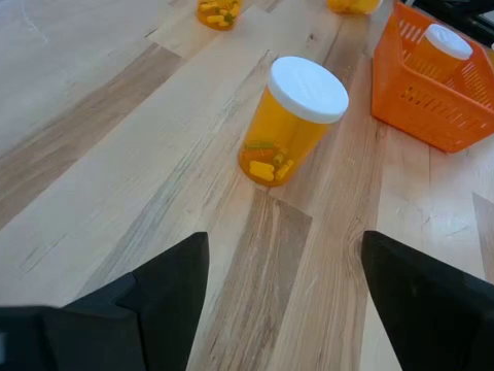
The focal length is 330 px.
Is the claim 'the orange basket at pixel x=454, y=112 is not on the left side of the photo' correct?
[A] yes
[B] no
Answer: [A] yes
If you were moving the orange basket at pixel x=454, y=112 instead, would you move it right or left, as the camera sees it, to put it dead centre?
[A] right
[B] left
Answer: [B] left
